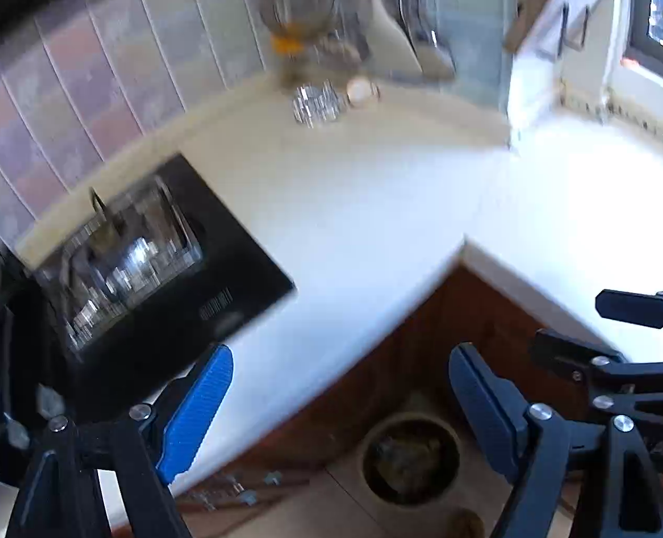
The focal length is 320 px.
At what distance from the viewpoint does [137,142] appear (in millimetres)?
566

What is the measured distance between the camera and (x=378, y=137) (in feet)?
1.56

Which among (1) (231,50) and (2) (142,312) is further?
(1) (231,50)

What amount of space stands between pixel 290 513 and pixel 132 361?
2.713 feet

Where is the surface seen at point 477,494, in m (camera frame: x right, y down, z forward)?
(0.420, 0.671, 0.708)

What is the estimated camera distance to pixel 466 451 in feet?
2.62

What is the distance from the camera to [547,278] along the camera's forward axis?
27.9 cm

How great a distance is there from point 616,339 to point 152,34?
0.86 m

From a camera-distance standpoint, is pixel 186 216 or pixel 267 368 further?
pixel 186 216

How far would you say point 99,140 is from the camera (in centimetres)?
50.7

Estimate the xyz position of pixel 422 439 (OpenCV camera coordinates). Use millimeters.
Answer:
(254, 490, 808)

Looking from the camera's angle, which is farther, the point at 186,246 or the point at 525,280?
the point at 186,246

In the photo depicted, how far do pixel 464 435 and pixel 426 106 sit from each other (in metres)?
0.89

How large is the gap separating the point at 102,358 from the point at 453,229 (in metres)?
0.45

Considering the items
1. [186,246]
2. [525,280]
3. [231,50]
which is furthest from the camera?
[231,50]

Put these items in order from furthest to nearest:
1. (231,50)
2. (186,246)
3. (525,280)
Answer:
1. (231,50)
2. (186,246)
3. (525,280)

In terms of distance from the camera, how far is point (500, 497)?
67.6cm

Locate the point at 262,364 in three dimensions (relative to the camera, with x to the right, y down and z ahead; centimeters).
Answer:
(-6.5, 9.0, 29.1)

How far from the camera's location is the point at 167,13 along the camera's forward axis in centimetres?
43.0

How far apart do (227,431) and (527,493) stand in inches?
10.61

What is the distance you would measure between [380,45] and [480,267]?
367 mm

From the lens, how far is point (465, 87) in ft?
1.28

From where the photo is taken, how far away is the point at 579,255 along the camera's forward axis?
0.29 metres
